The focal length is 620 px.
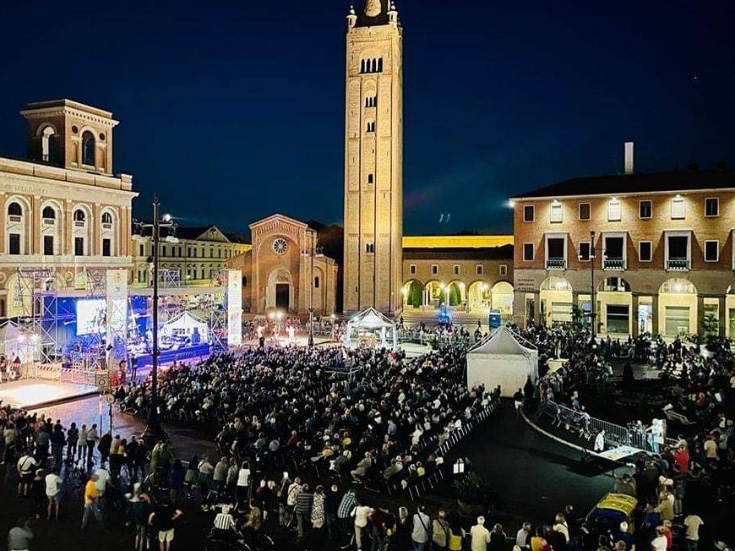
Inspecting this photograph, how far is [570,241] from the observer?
146 feet

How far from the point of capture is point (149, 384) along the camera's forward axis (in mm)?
24168

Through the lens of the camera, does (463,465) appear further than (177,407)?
No

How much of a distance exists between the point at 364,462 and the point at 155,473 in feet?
15.8

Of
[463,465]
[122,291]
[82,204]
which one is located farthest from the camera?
[82,204]

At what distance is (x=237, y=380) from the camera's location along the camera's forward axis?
2294 centimetres

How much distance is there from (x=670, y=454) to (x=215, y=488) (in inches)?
409

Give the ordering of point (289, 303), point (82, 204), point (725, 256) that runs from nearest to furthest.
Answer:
1. point (725, 256)
2. point (82, 204)
3. point (289, 303)

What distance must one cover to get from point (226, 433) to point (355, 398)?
17.1 ft

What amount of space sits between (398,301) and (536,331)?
21.0m

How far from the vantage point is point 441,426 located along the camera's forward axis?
18.2 m

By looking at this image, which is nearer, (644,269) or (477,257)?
(644,269)

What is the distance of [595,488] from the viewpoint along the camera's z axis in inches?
582

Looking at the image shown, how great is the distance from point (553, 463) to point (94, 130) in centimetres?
4638

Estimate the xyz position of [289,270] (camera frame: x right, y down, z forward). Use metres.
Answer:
(-7.31, -0.51, 58.20)

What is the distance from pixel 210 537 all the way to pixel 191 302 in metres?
30.6

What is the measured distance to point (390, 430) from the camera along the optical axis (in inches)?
640

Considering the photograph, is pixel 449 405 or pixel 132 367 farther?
pixel 132 367

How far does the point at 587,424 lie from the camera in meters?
18.6

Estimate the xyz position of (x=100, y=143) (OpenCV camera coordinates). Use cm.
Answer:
(-2189, -1082, 5072)

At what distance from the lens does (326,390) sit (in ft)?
74.0

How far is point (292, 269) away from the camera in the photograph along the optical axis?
58076 millimetres

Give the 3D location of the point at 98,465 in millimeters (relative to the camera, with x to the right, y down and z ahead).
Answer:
(-7012, 4942, 16248)
